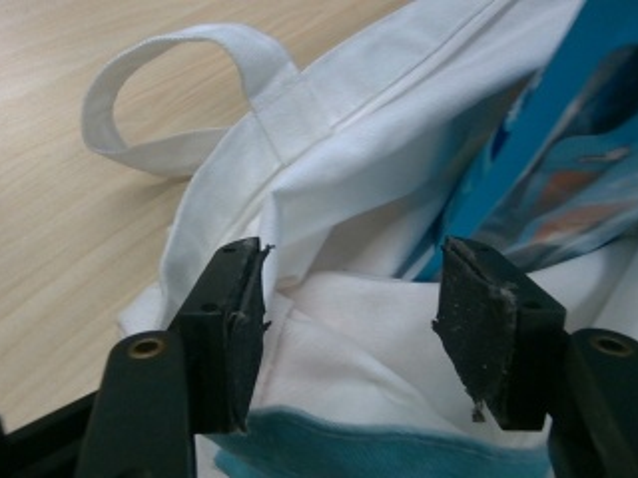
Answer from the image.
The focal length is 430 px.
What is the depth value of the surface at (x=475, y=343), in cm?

8.7 centimetres

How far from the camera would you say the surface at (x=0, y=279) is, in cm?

19.8 centimetres

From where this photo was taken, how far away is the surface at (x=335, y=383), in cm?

17.4 centimetres

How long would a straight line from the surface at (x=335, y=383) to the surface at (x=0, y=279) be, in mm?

160 millimetres

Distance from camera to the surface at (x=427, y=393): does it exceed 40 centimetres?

No

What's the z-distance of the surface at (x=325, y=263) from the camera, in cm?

19.3 centimetres

